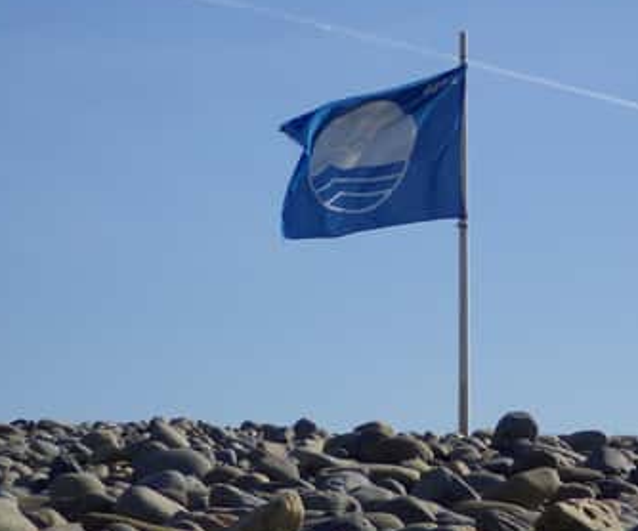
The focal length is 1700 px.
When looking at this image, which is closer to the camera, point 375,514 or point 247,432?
point 375,514

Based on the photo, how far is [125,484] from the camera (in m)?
9.88

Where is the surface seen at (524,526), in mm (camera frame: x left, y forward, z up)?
(-1007, 8410, -1279)

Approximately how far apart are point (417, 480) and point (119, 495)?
189 centimetres

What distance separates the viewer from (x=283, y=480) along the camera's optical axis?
387 inches

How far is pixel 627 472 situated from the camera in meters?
10.3

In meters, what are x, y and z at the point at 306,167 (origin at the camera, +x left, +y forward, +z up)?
(0.13, 18.15, 1.05)

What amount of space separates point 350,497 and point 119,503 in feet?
4.09

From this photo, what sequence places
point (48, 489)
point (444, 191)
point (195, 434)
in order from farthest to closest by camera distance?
point (444, 191), point (195, 434), point (48, 489)

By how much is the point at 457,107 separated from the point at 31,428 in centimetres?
582

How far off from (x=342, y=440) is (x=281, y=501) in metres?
3.25

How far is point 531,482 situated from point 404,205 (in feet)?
26.9

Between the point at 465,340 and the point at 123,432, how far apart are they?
4.05 meters

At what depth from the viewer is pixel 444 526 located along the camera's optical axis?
27.3ft

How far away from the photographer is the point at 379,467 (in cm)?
1028

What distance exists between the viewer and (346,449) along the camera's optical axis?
1119cm

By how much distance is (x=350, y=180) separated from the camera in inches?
688

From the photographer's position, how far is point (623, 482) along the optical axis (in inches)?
383

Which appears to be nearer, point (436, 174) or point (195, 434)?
point (195, 434)

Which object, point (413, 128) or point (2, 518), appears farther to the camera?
point (413, 128)

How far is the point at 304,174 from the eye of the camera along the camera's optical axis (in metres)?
18.1

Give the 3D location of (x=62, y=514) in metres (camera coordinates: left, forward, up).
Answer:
(1.34, 8.84, -1.30)

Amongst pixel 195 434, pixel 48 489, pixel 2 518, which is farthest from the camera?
pixel 195 434
